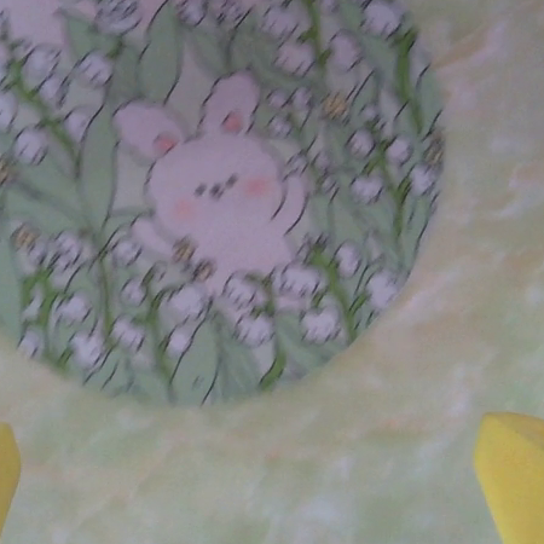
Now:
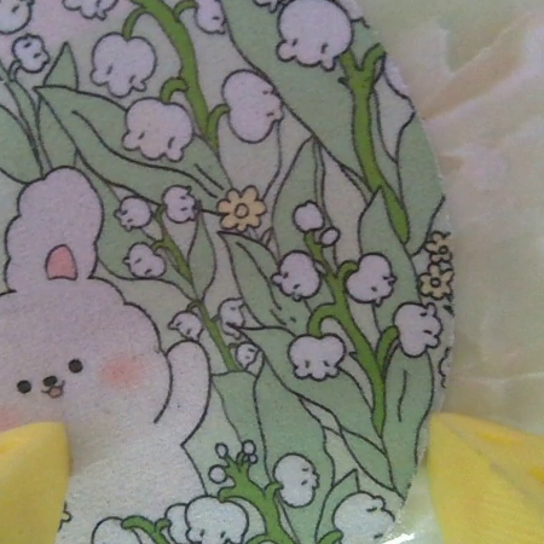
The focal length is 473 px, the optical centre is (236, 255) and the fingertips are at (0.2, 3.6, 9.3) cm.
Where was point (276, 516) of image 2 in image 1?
[334, 279]
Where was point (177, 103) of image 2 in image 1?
[306, 46]
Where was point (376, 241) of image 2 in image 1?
[403, 129]
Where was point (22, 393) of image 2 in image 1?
[198, 195]
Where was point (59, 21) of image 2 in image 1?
out of view
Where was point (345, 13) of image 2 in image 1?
[397, 10]
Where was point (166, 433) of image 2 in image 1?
[276, 226]
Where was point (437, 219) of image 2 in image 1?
[436, 122]
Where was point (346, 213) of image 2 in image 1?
[389, 113]
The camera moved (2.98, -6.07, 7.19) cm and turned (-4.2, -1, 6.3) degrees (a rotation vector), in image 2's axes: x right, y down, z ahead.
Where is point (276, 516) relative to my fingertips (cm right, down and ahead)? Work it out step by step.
Match in image 1: (334, 279)
Lens distortion: small
Corrected for the turn = (334, 279) rotated by (4.2, 1, -6.3) degrees = (343, 233)
Disparity in y = 233 - 516 = -283 px
Pixels from centre = 233 - 255 = -22 px
Depth = (focal length * move down - pixels from centre * move ahead) / disparity = (473 * (-6.07) - (-22) * 7.19) / (-283) = (-2871.11 - (-158.18)) / (-283) = -2712.93 / (-283) = 9.6 cm
Right of the camera = (x - centre x) * depth / focal length = (276 - 236) * 9.6 / 473 = 0.8 cm
Down from the camera = (y - centre y) * depth / focal length = (516 - 255) * 9.6 / 473 = 5.3 cm
Offset = (right, down, depth) - fingertips = (0.8, 5.3, 9.6) - (0.2, 3.6, 9.3) = (0.6, 1.7, 0.3) cm
Would the fingertips close on that exact spot? maybe
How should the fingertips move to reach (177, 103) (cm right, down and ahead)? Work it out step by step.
Match in image 1: (306, 46)
Lens distortion: small
Corrected for the turn = (306, 46) rotated by (4.2, 1, -6.3) degrees = (291, -5)
Disparity in x = 291 - 177 = 114 px
Pixels from centre = 291 - 236 = 55 px
Depth = (focal length * move right - pixels from centre * move ahead) / disparity = (473 * 2.98 - 55 * 7.19) / 114 = (1409.54 - 395.45) / 114 = 1014.09 / 114 = 8.9 cm
Right of the camera = (x - centre x) * depth / focal length = (177 - 236) * 8.9 / 473 = -1.1 cm
Down from the camera = (y - centre y) * depth / focal length = (103 - 255) * 8.9 / 473 = -2.9 cm
Offset = (right, down, depth) - fingertips = (-1.1, -2.9, 8.9) - (0.2, 3.6, 9.3) = (-1.3, -6.5, -0.4) cm
Would the fingertips close on that exact spot? no
